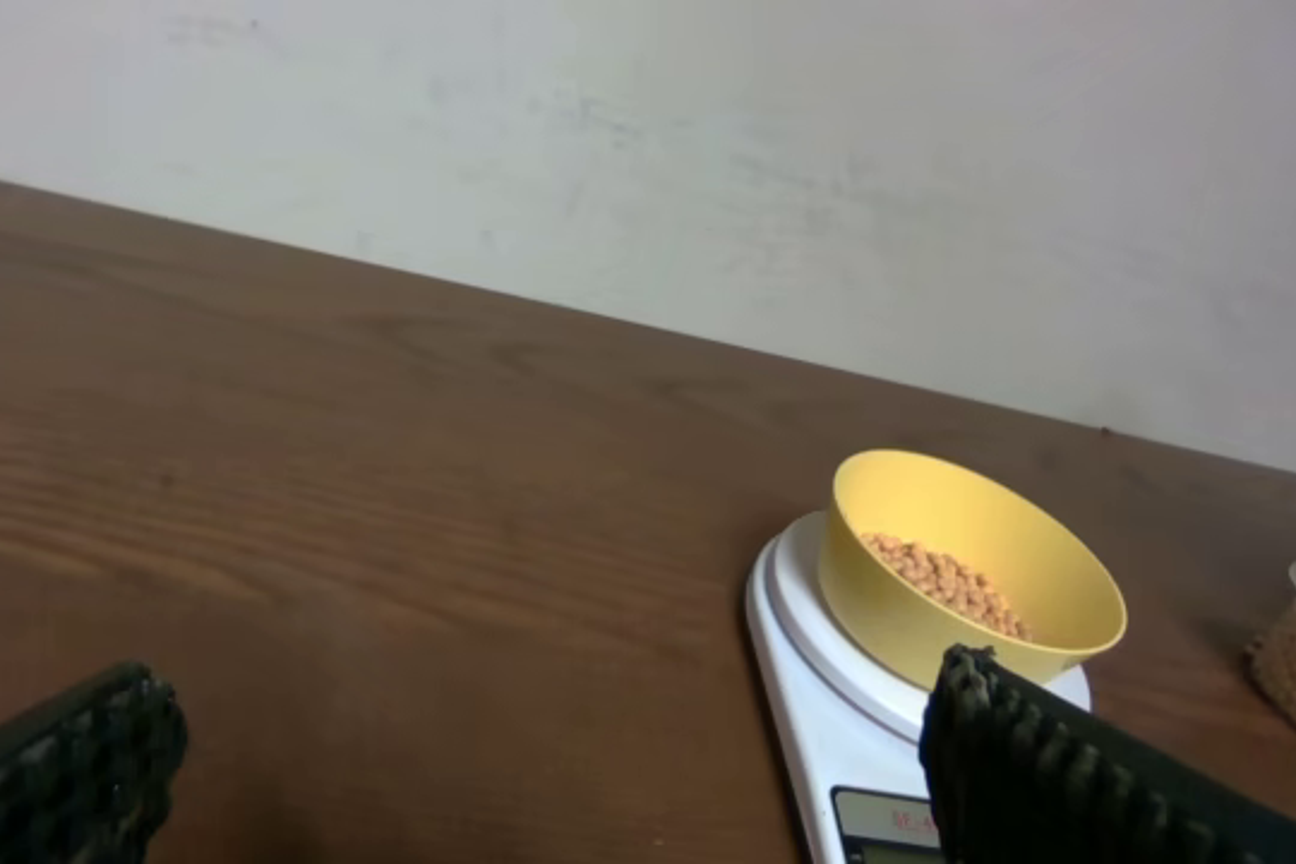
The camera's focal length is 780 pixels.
Query: Looking at this photo, is the white scale at column 848, row 709 or the yellow-green bowl at column 918, row 500 farther from where the picture was taken?
Result: The yellow-green bowl.
Query: How wide should I open the fingers to get around the yellow-green bowl at column 918, row 500? Give it in mm.
Result: Approximately 111 mm.
